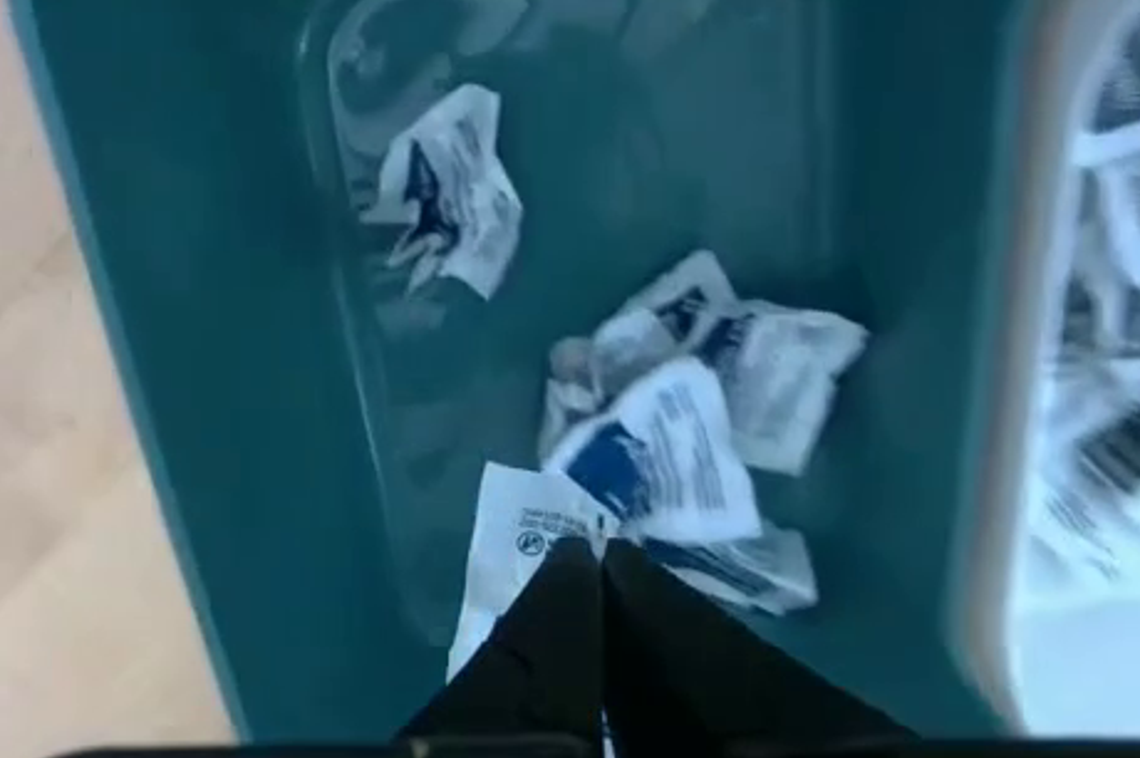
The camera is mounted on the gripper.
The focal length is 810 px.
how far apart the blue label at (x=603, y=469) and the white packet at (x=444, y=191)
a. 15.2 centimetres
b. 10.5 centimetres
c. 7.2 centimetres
c. 7.2 centimetres
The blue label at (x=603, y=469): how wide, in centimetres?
1.9 centimetres
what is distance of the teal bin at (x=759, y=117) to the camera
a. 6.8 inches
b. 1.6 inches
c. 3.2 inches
a. 6.8 inches
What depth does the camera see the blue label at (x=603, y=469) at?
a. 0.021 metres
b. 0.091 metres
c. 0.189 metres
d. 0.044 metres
c. 0.189 metres
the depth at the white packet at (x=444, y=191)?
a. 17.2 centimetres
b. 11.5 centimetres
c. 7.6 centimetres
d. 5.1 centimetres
a. 17.2 centimetres
